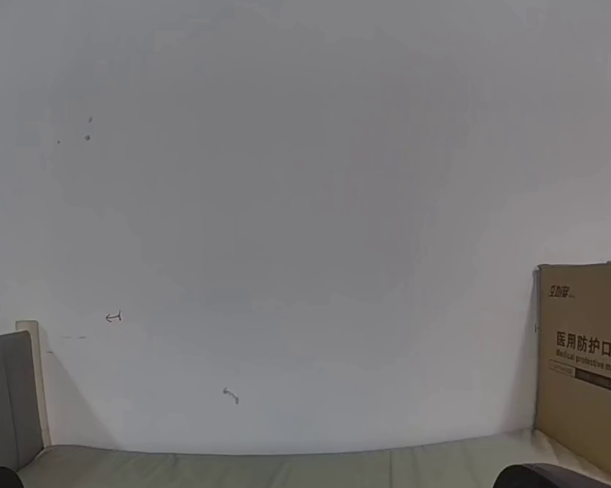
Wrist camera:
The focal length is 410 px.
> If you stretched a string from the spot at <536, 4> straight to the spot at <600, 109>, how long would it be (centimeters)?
The spot at <536, 4> and the spot at <600, 109> sit about 44.7 centimeters from each other.
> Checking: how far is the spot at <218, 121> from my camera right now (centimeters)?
In this image, the depth of the spot at <218, 121> is roughly 114.3 centimeters.
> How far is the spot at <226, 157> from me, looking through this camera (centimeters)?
The spot at <226, 157> appears at a camera distance of 113.5 centimeters.
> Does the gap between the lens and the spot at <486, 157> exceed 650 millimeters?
yep
